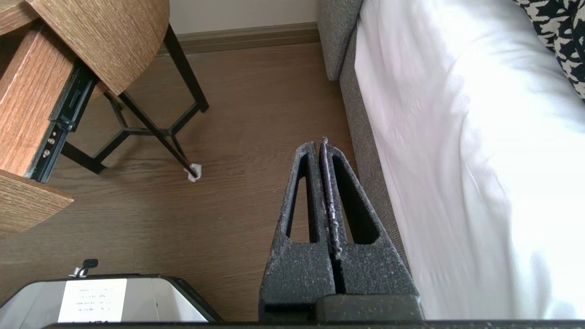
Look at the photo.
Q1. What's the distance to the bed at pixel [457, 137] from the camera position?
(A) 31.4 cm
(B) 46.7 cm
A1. A

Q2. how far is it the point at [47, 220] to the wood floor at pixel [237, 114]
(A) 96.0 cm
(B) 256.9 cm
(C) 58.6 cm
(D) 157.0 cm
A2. C

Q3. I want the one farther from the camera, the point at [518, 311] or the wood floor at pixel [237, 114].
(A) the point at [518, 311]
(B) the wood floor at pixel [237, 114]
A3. B

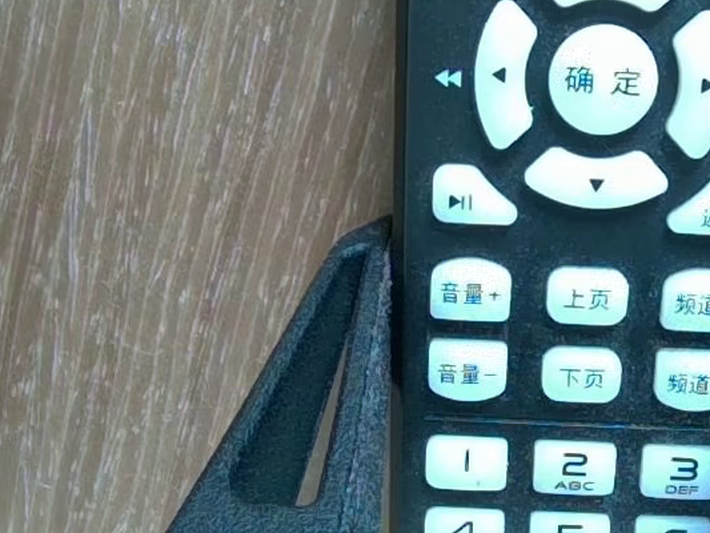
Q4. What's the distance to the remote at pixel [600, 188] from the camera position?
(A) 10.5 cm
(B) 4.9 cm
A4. A

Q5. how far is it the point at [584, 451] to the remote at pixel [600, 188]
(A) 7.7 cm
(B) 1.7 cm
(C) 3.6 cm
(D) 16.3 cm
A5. C

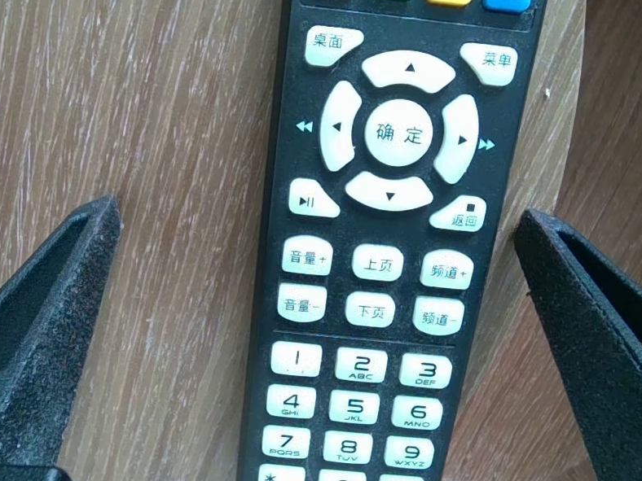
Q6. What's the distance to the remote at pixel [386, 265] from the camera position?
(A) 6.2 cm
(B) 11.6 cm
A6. B

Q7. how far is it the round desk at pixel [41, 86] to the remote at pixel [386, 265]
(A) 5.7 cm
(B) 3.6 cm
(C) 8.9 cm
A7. C

